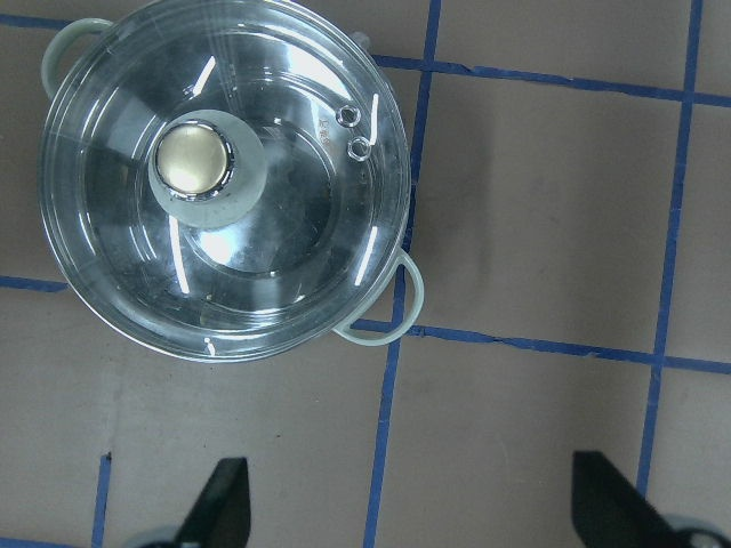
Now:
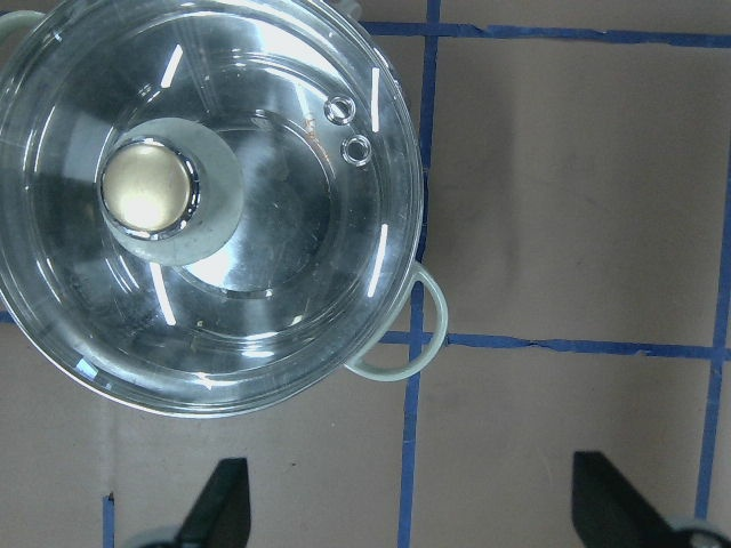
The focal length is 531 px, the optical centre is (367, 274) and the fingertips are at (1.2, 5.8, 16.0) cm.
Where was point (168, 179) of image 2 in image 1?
[210, 154]
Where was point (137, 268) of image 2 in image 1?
[157, 240]
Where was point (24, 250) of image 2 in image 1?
[72, 212]
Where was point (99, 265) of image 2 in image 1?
[126, 233]
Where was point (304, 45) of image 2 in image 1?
[322, 65]
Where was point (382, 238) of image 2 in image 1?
[374, 224]
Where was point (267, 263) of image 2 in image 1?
[273, 249]
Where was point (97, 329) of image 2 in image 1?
[126, 286]
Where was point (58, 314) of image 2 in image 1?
[96, 267]
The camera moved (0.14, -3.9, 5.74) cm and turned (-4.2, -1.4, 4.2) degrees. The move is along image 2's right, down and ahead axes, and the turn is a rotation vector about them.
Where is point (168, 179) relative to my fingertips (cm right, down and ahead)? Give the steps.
In image 1: (210, 154)
Lens distortion: small
With the camera's turn undone = (210, 154) rotated by (4.2, 1.4, -4.2) degrees = (211, 125)
Parallax in y = 125 - 179 = -54 px
Pixels from centre = 125 - 274 = -149 px
Depth = (focal length * move down - pixels from centre * move ahead) / parallax = (531 * (-3.9) - (-149) * 5.74) / (-54) = (-2070.9 - (-855.26)) / (-54) = -1215.64 / (-54) = 22.5 cm
Right of the camera = (x - centre x) * depth / focal length = (168 - 367) * 22.5 / 531 = -8.4 cm
Down from the camera = (y - centre y) * depth / focal length = (179 - 274) * 22.5 / 531 = -4.0 cm
From the fingertips = (right, down, depth) - fingertips = (-8.4, -4.0, 22.5) - (1.2, 5.8, 16.0) = (-9.6, -9.8, 6.5) cm
If I closed now, would that point be between the fingertips? no
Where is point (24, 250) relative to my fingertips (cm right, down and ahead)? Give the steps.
In image 1: (72, 212)
Lens distortion: small
With the camera's turn undone = (72, 212) rotated by (4.2, 1.4, -4.2) degrees = (81, 195)
Parallax in x = 81 - 24 = 57 px
Pixels from centre = 81 - 367 = -286 px
Depth = (focal length * move right - pixels from centre * move ahead) / parallax = (531 * 0.14 - (-286) * 5.74) / 57 = (74.34 - (-1641.64)) / 57 = 1715.98 / 57 = 30.1 cm
Right of the camera = (x - centre x) * depth / focal length = (24 - 367) * 30.1 / 531 = -19.4 cm
Down from the camera = (y - centre y) * depth / focal length = (250 - 274) * 30.1 / 531 = -1.4 cm
From the fingertips = (right, down, depth) - fingertips = (-19.4, -1.4, 30.1) - (1.2, 5.8, 16.0) = (-20.6, -7.2, 14.1) cm
If I closed now, would that point be between the fingertips? no
